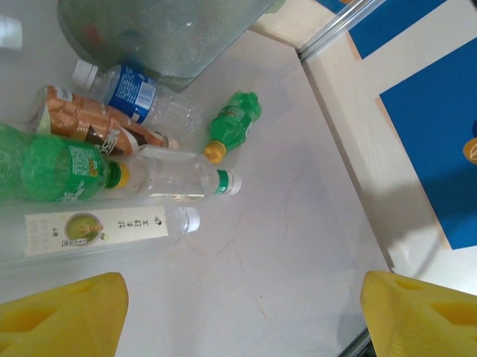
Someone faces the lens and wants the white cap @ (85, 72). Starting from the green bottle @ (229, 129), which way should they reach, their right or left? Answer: right
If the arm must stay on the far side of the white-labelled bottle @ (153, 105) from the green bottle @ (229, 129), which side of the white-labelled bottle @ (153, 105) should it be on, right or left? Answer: left
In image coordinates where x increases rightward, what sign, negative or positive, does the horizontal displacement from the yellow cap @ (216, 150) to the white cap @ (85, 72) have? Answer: negative
